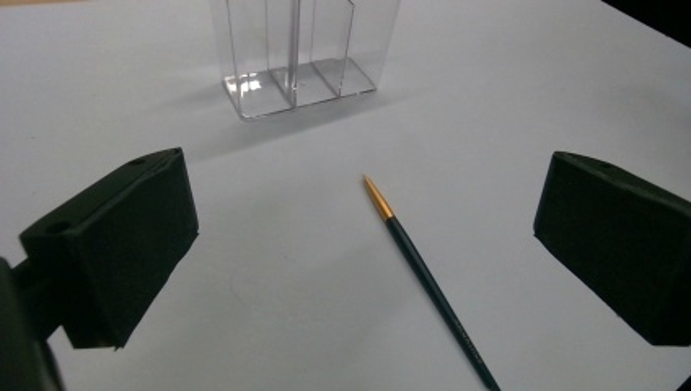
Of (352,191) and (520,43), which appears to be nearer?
(352,191)

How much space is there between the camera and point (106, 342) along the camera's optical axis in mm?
62

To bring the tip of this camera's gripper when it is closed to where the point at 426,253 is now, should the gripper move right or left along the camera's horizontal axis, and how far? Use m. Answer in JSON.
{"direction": "right", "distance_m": 0.046}

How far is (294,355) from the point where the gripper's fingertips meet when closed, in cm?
11.0

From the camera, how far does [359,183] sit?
249 mm

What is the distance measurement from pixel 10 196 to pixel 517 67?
1.455 ft

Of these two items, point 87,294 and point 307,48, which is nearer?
point 87,294

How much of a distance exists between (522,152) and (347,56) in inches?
6.46

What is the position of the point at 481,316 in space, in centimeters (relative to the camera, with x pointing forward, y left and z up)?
(19.9, -7.7, -6.9)

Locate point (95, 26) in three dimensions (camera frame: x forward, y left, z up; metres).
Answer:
(0.321, 0.229, 0.154)

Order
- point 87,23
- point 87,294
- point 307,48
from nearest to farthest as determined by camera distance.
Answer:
point 87,294 → point 307,48 → point 87,23

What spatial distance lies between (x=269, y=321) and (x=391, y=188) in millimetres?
122

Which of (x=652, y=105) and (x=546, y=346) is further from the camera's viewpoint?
(x=652, y=105)

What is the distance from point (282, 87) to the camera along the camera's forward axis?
0.263 meters

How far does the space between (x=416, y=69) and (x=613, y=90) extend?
0.730 feet

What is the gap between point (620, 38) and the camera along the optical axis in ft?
1.546

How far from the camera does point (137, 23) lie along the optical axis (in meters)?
0.334

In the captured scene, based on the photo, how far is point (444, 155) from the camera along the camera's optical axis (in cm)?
27.9

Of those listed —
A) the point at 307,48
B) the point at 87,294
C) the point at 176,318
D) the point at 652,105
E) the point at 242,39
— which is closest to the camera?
the point at 87,294

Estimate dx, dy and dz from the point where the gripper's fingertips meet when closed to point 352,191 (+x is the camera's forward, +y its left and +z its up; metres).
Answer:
(0.136, 0.000, -0.002)

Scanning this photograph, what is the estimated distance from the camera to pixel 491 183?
0.267 m

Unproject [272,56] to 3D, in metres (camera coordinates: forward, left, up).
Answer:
(0.238, 0.049, 0.094)

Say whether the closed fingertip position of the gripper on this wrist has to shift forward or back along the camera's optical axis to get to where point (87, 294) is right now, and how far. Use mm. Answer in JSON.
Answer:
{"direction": "back", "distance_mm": 50}

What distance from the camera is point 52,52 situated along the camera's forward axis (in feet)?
0.950

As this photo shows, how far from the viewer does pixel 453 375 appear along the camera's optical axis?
0.178 metres

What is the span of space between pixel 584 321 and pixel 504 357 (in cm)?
6.1

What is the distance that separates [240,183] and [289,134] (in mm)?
59
